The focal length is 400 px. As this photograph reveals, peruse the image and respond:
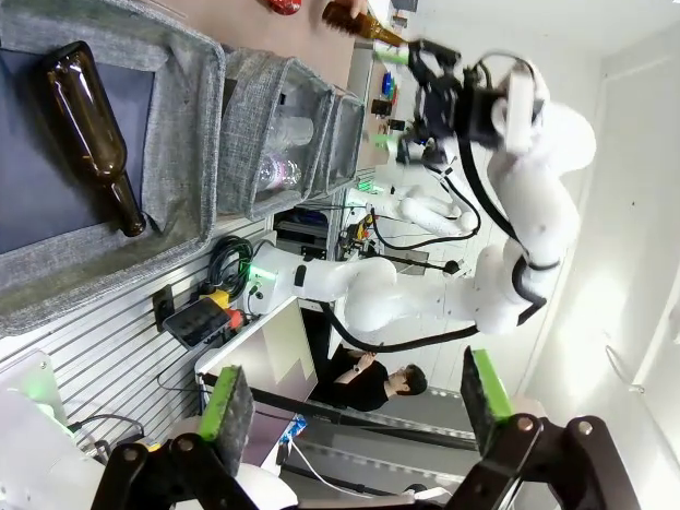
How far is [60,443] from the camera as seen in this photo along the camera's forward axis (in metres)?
0.339

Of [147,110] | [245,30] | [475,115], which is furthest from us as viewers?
[245,30]

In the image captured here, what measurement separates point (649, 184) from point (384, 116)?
6.148 feet

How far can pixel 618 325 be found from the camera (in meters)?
2.246

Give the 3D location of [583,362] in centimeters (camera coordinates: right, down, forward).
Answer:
(195.5, 85.0, 267.3)

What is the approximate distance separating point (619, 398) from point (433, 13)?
3494 millimetres

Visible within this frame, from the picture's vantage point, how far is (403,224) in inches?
117.49

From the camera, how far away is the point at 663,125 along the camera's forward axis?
1867mm

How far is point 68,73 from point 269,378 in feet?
3.313

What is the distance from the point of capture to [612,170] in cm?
268.2

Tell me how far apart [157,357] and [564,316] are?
3625 mm

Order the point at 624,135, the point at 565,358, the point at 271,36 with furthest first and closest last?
the point at 565,358 → the point at 624,135 → the point at 271,36

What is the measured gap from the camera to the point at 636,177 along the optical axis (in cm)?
225.2

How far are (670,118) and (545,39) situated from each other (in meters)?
1.612

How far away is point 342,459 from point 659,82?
3847 millimetres

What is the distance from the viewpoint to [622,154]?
2500 mm

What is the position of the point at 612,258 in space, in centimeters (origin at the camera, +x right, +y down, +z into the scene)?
(209.6, 1.5, 253.2)

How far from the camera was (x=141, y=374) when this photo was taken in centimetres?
66.3

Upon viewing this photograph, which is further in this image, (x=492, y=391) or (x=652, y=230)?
(x=652, y=230)

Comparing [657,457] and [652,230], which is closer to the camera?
[657,457]

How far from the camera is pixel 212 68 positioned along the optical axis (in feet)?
1.228

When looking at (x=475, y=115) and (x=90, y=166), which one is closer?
(x=90, y=166)

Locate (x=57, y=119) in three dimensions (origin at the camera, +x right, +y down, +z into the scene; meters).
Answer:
(-0.223, -0.108, 0.242)
